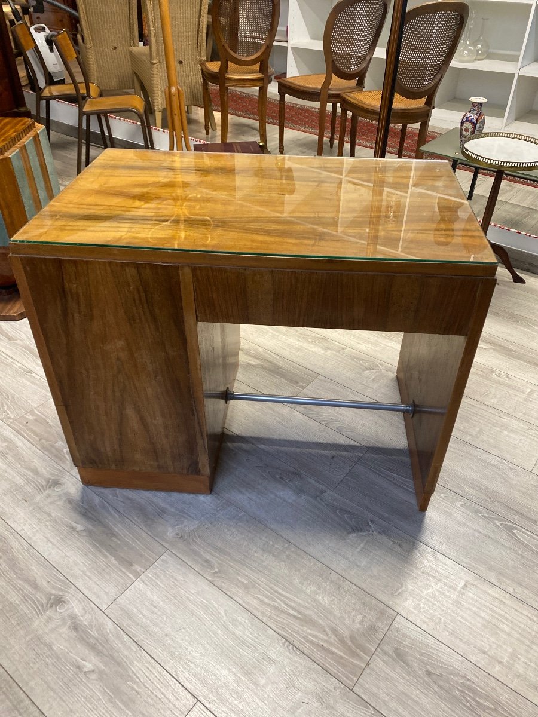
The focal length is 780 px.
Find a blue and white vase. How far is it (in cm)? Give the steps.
Position in the image: (473, 119)
Opposite edges: (460, 146), (481, 97)
Size in the image = sqrt((481 - 460)^2 + (146 - 97)^2) = 53 px
Actual size ≈ 19.8 cm
Distance from the camera = focal length * actual size / size in the image = 780 * 19.8 / 53 = 291.4 cm
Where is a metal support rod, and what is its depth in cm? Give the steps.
Position in the image: (319, 401)
Opposite edges: (225, 395), (413, 408)
Size in the image = sqrt((413 - 225)^2 + (408 - 395)^2) = 188 px
Actual size ≈ 53.4 cm
Distance from the camera = focal length * actual size / size in the image = 780 * 53.4 / 188 = 221.6 cm
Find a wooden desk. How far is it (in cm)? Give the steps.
Position in the image: (237, 264)
Opposite edges: (33, 329), (492, 257)
Size in the image = sqrt((492 - 33)^2 + (329 - 257)^2) = 465 px
Actual size ≈ 106.4 cm
Distance from the camera = focal length * actual size / size in the image = 780 * 106.4 / 465 = 178.5 cm
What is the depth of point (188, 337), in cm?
178.7
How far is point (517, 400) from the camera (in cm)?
238.5
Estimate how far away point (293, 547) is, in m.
1.95
